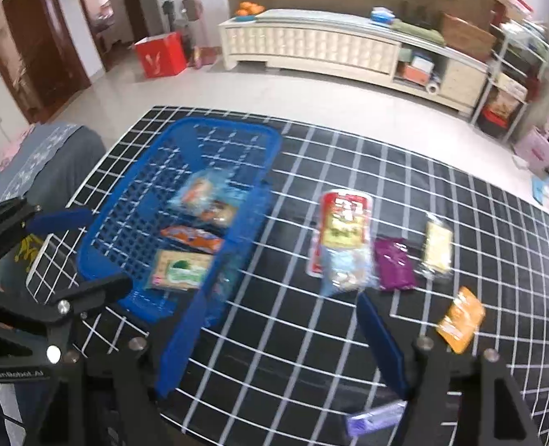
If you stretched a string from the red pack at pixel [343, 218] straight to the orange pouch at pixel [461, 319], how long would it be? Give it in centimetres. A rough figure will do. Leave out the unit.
24
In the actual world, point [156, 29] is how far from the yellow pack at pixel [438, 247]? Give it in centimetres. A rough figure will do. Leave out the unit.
378
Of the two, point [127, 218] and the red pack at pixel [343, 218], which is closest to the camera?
point [127, 218]
